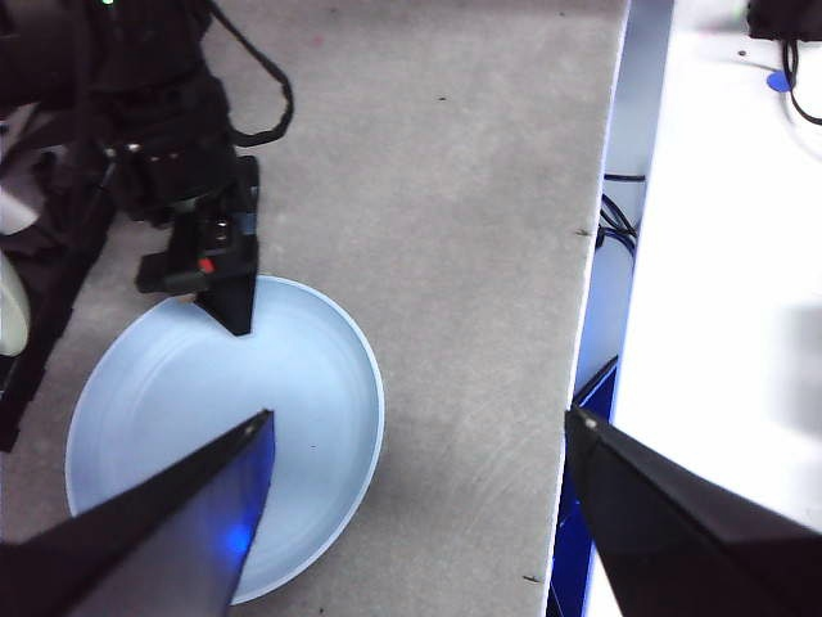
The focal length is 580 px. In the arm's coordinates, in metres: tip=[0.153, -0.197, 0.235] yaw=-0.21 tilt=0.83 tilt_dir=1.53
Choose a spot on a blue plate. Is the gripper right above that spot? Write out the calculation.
Blue plate: at (175, 382)
Where the gripper would land: (497, 526)
Gap right in the image: about -0.209 m
Gap up in the image: about 0.096 m
Image right, in the arm's axes = (cos(yaw), sin(yaw)) = (cos(-0.21), sin(-0.21)) = (0.978, -0.208)
Image up, in the arm's axes = (-sin(yaw), cos(yaw)) = (0.208, 0.978)
Move = gap right * image right + gap up * image up = -0.209 * (0.978, -0.208) + 0.096 * (0.208, 0.978) = (-0.184, 0.137) m
Goal = tip + move = (0.153, -0.197) + (-0.184, 0.137) = (-0.031, -0.060) m
Distance to move = sqrt((-0.184)^2 + 0.137^2) = 0.229 m
Lined up (within 0.02 m)? 0.229 >= 0.02, so no
